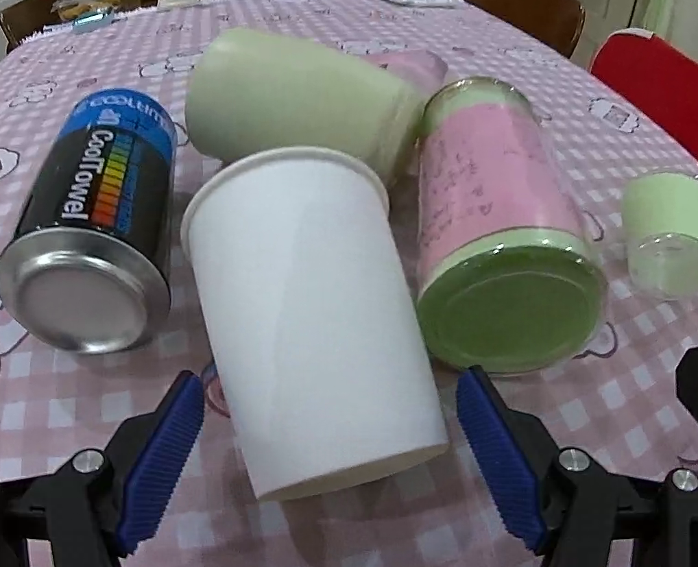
pixel (432,356) depth (from camera) = 159 millimetres
front-most of pixel (257,267), pixel (350,17) = pixel (257,267)
distance camera to pixel (328,23) = 464 millimetres
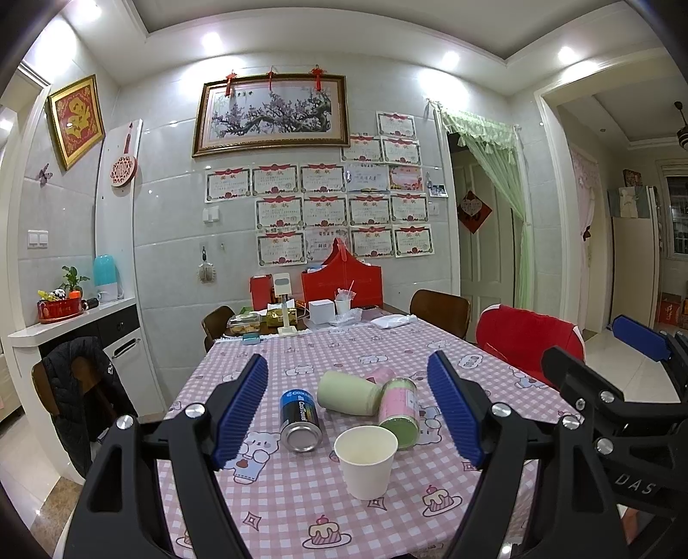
pixel (300,373) depth (from camera) = 661 millimetres
front-most of pixel (129,366), pixel (520,194) = pixel (129,366)
distance camera to pixel (378,210) = 1574 millimetres
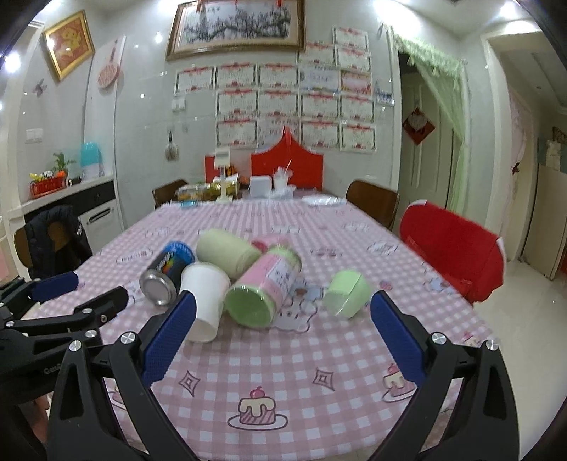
pixel (232,381) depth (from camera) = 188 millimetres
front-most of pixel (357,105), pixel (185,236) = pixel (185,236)
distance camera to pixel (361,51) = 1111 millimetres
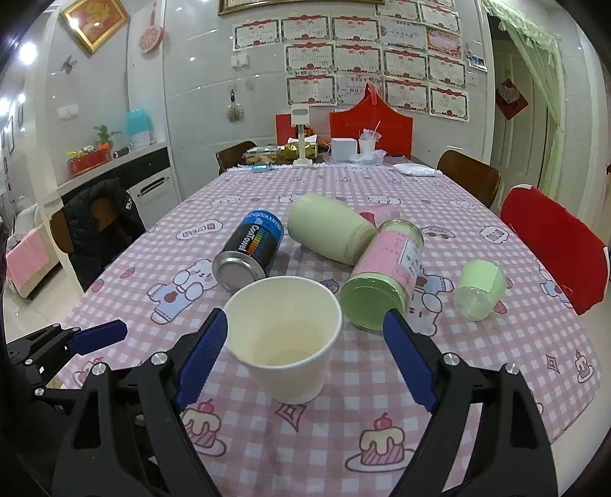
pixel (289,130) depth (from camera) = 1080 millimetres
front-most of pixel (158,274), pixel (264,419) = pixel (264,419)
distance camera to pixel (471,263) = 224 millimetres
